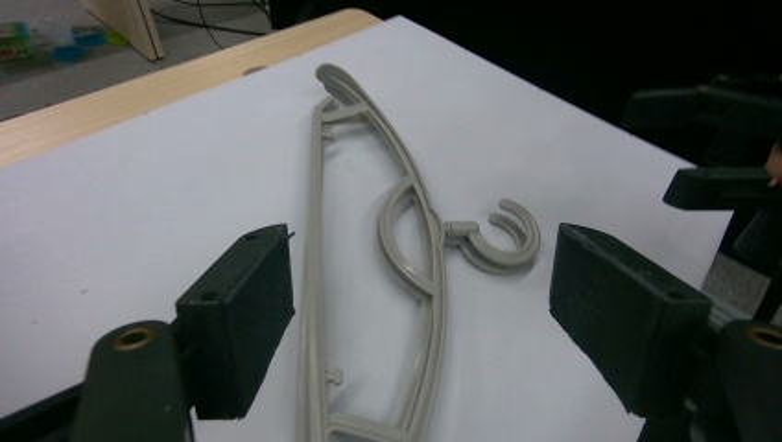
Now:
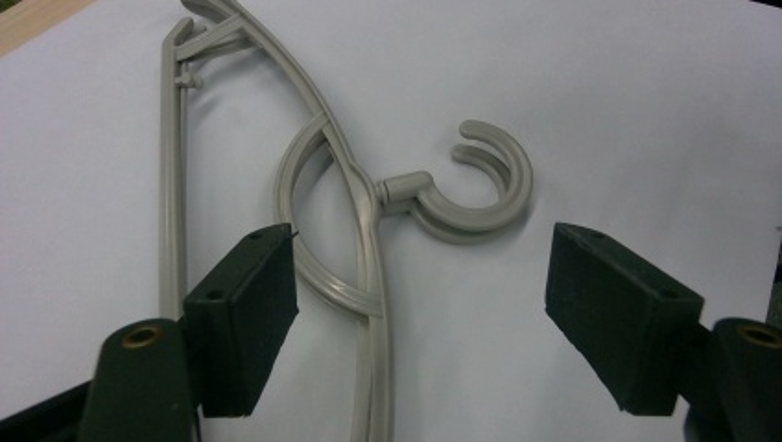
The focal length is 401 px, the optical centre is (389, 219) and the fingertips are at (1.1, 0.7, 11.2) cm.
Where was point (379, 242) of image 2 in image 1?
[443, 257]
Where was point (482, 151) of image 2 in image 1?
[509, 221]
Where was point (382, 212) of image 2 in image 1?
[445, 242]
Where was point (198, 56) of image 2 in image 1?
[335, 121]
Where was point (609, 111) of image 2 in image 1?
[594, 215]
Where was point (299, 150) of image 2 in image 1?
[396, 193]
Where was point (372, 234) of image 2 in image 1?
[439, 250]
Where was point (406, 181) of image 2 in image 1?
[464, 224]
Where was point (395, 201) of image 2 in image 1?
[454, 236]
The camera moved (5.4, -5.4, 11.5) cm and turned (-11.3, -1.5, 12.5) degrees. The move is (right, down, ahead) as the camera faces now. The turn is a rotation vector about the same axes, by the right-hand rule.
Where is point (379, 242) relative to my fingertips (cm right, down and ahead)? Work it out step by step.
In image 1: (443, 257)
Lens distortion: small
Without the rotation = (443, 257) rotated by (11.3, 1.5, -12.5) degrees = (452, 164)
Disparity in y = 164 - 242 = -78 px
Pixels from centre = 164 - 219 = -55 px
Depth = (focal length · move down - pixels from centre · move ahead) / disparity = (401 · (-5.4) - (-55) · 11.5) / (-78) = (-2165.4 - (-632.5)) / (-78) = -1532.9 / (-78) = 19.7 cm
Right of the camera = (x - centre x) · depth / focal length = (379 - 389) · 19.7 / 401 = -0.5 cm
Down from the camera = (y - centre y) · depth / focal length = (242 - 219) · 19.7 / 401 = 1.1 cm
From the fingertips = (right, down, depth) - fingertips = (-0.5, 1.1, 19.7) - (1.1, 0.7, 11.2) = (-1.6, 0.4, 8.5) cm
Would the fingertips close on that exact spot? no
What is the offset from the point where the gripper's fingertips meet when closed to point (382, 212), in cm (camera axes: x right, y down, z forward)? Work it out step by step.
In image 1: (445, 242)
Lens distortion: small
Without the rotation = (445, 242) rotated by (11.3, 1.5, -12.5) degrees = (451, 149)
Disparity in x = 451 - 382 = 69 px
Pixels from centre = 451 - 389 = 62 px
Depth = (focal length · move right - pixels from centre · move ahead) / disparity = (401 · 5.4 - 62 · 11.5) / 69 = (2165.4 - 713) / 69 = 1452.4 / 69 = 21.0 cm
Right of the camera = (x - centre x) · depth / focal length = (382 - 389) · 21.0 / 401 = -0.4 cm
Down from the camera = (y - centre y) · depth / focal length = (212 - 219) · 21.0 / 401 = -0.4 cm
From the fingertips = (right, down, depth) - fingertips = (-0.4, -0.4, 21.0) - (1.1, 0.7, 11.2) = (-1.5, -1.1, 9.8) cm
Would the fingertips close on that exact spot? no
